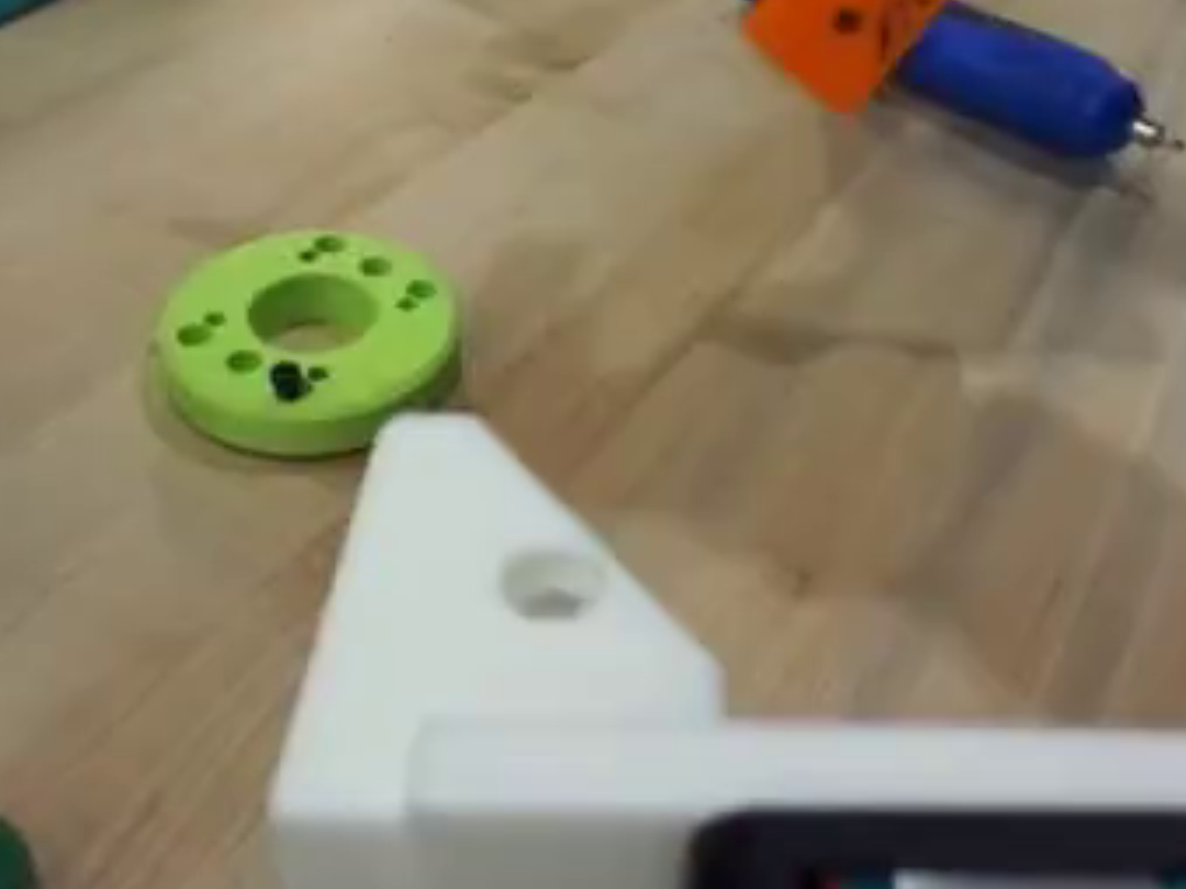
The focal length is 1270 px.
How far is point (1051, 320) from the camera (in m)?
0.472
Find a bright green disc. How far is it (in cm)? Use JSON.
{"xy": [302, 334], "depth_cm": 40.7}
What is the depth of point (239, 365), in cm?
37.3
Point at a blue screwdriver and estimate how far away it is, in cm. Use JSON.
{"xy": [995, 71], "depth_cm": 55.4}
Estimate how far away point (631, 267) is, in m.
0.462
